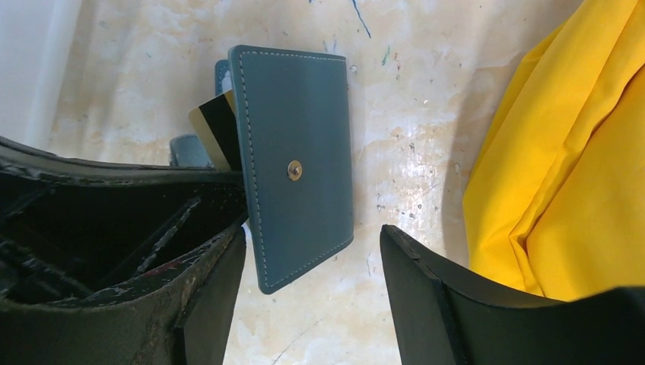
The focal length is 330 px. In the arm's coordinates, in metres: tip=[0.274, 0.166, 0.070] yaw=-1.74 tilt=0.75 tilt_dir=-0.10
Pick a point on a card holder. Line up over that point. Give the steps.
Card holder: at (287, 96)
Spot straight below the gripper: (315, 226)
Offset right in the image ≈ -0.011 m
Offset up in the image ≈ 0.058 m
Image right, in the arm's axes = (cos(yaw), sin(yaw)) = (cos(-1.74), sin(-1.74)) = (-0.168, -0.986)
Image up, in the arm's axes = (-sin(yaw), cos(yaw)) = (0.986, -0.168)
Move = offset right × image right + offset up × image up = -0.011 × (-0.168, -0.986) + 0.058 × (0.986, -0.168) = (0.059, 0.001) m
Target = tip + move = (0.274, 0.166) + (0.059, 0.001) = (0.333, 0.167) m
Length of the move = √(0.059² + 0.001²) = 0.059 m
Lined up to begin with (within 0.02 m)? 0.059 ≥ 0.02, so no
